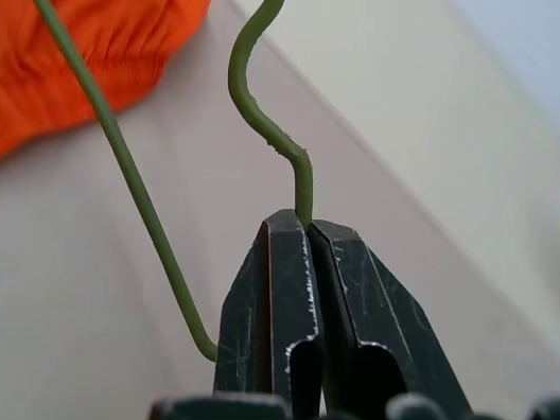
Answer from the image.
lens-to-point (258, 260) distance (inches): 3
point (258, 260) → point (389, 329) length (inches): 1
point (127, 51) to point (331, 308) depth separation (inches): 7
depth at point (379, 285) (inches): 3
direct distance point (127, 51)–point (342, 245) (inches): 8
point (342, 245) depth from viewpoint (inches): 3
